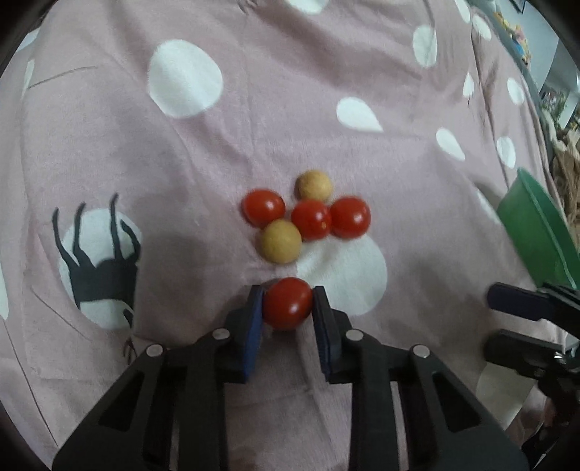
(1) the depth at the red cherry tomato at pixel <262, 207>? No need to be exact. Say it as you would aloud.
Solution: Six inches
(2) The red cherry tomato at pixel <262, 207> width? No need to be exact. Say it as you would aloud.
Solution: One inch
